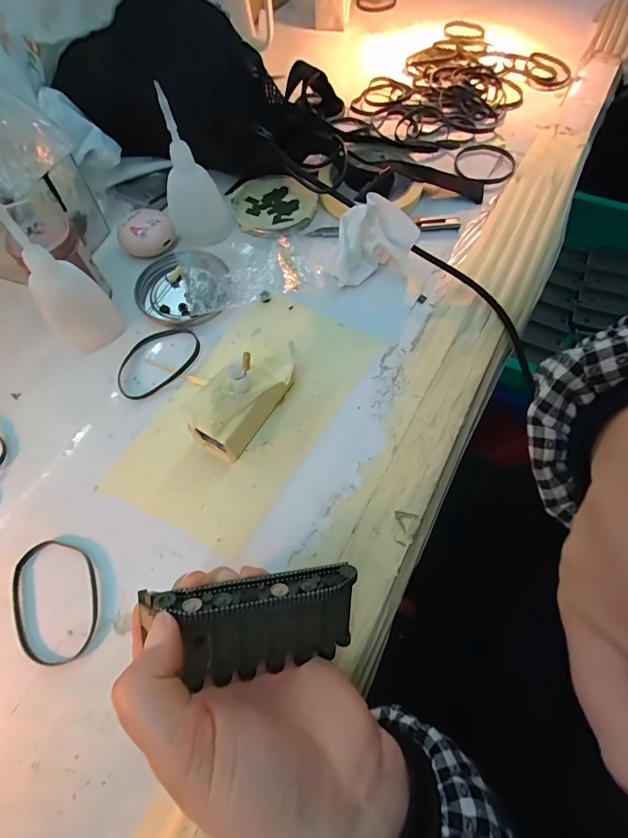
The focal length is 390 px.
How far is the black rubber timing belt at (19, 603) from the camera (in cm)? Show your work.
Opposite edges: (54, 540), (54, 667)
Actual size: about 7.4 cm
Apparent size = 667 - 540 = 127 px
Depth = focal length * actual size / apparent size = 390 * 7.4 / 127 = 22.7 cm
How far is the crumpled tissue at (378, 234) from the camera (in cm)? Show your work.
Opposite edges: (369, 193), (369, 277)
Actual size: about 7.0 cm
Apparent size = 277 - 193 = 84 px
Depth = focal length * actual size / apparent size = 390 * 7.0 / 84 = 32.5 cm
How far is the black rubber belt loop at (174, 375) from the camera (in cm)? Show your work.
Opposite edges: (118, 388), (197, 336)
Actual size: about 7.3 cm
Apparent size = sqrt((197 - 118)^2 + (388 - 336)^2) = 95 px
Depth = focal length * actual size / apparent size = 390 * 7.3 / 95 = 30.0 cm
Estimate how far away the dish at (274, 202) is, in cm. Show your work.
Opposite edges: (232, 211), (318, 198)
Actual size: about 8.3 cm
Apparent size = sqrt((318 - 232)^2 + (211 - 198)^2) = 87 px
Depth = focal length * actual size / apparent size = 390 * 8.3 / 87 = 37.2 cm
